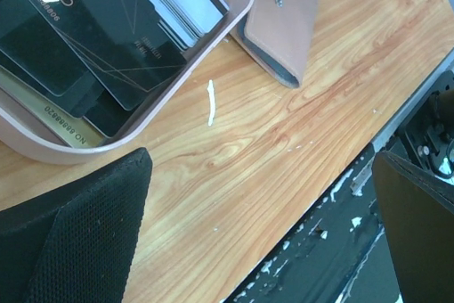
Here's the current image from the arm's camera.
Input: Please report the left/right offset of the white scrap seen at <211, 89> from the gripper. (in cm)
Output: 3.9 cm to the left
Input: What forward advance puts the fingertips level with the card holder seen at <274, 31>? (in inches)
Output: around 6.3 in
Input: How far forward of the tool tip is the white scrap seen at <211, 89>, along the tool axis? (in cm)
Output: around 10.6 cm
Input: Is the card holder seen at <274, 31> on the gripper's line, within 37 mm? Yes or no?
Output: no
